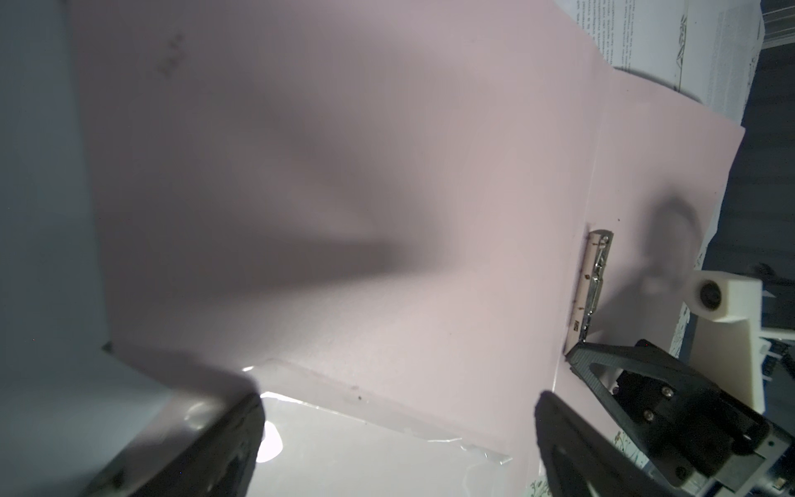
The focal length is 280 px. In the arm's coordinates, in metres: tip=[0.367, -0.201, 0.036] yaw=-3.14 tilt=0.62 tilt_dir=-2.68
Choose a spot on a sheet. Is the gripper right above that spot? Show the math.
Sheet: at (354, 168)
Spot straight below the gripper: (361, 368)
Offset right in the picture ≈ -0.002 m
Offset up in the picture ≈ 0.075 m
Picture right, in the arm's axes = (cos(yaw), sin(yaw)) = (cos(-3.14), sin(-3.14)) = (-1.000, -0.002)
Picture up, in the arm's axes = (-sin(yaw), cos(yaw)) = (0.002, -1.000)
Move = offset right × picture right + offset up × picture up = -0.002 × (-1.000, -0.002) + 0.075 × (0.002, -1.000) = (0.002, -0.075) m
Goal = tip + move = (0.367, -0.201) + (0.002, -0.075) = (0.369, -0.276) m
Length of the move = √(0.002² + (-0.075)²) = 0.075 m
Lined up (within 0.02 m)? 0.075 ≥ 0.02, so no
